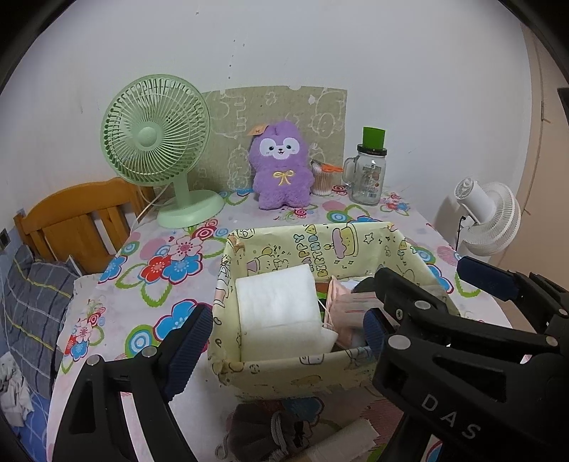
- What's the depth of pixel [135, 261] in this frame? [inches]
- 13.6 inches
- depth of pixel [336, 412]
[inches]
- 6.4 inches
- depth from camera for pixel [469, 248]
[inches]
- 23.0 inches
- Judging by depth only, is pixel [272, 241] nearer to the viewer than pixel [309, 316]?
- no
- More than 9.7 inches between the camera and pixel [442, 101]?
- yes
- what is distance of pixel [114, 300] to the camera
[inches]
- 10.5 inches
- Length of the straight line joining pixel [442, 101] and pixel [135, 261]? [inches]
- 37.3 inches
